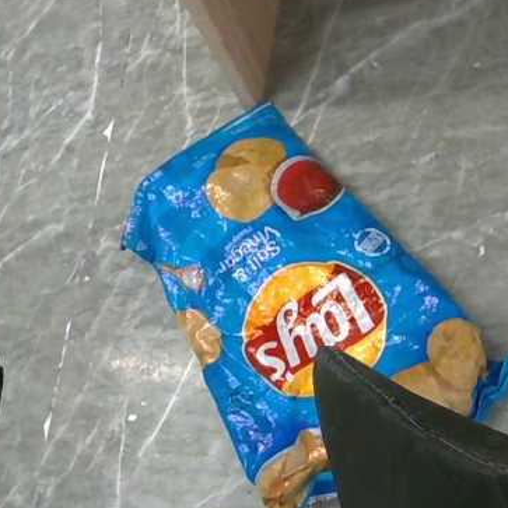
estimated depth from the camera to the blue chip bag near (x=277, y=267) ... 0.402 m
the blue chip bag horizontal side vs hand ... right
